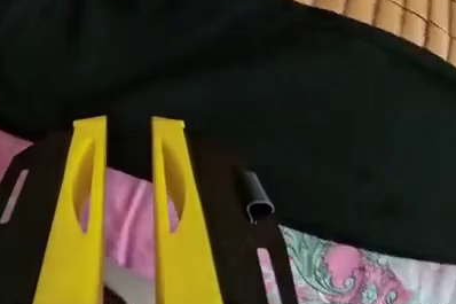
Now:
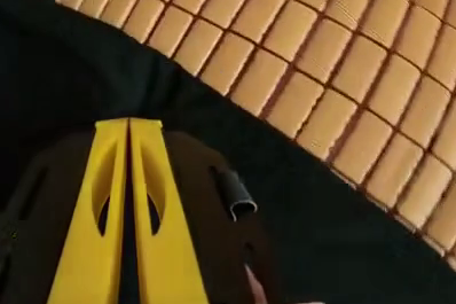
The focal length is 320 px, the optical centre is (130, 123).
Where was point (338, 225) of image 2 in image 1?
[242, 18]
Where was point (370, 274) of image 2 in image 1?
[283, 47]
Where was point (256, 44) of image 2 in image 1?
out of view
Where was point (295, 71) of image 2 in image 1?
out of view
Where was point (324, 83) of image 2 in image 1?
out of view
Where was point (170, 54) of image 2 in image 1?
out of view
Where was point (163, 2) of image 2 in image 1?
out of view
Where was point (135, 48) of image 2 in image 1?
out of view
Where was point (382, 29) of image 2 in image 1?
out of view
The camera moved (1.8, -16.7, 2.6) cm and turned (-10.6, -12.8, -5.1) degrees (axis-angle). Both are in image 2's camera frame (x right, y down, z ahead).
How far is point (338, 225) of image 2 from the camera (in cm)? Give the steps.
Same point in image 1: (242, 18)
Lens distortion: too large to triangulate
Depth by eye ≈ 15.9 cm
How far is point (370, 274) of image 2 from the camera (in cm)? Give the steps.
Same point in image 1: (283, 47)
Lens distortion: too large to triangulate
Depth by eye ≈ 14.4 cm
